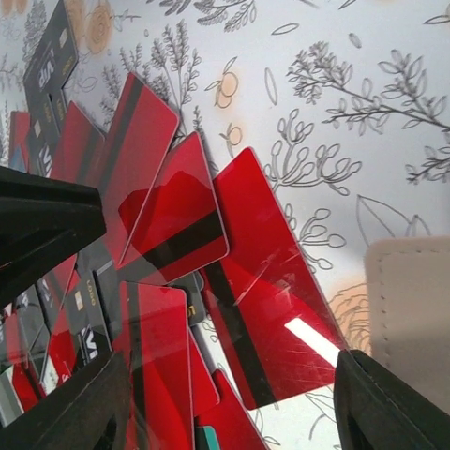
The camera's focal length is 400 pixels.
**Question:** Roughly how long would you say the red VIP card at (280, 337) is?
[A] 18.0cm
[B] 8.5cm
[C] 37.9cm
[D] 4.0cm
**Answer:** [B]

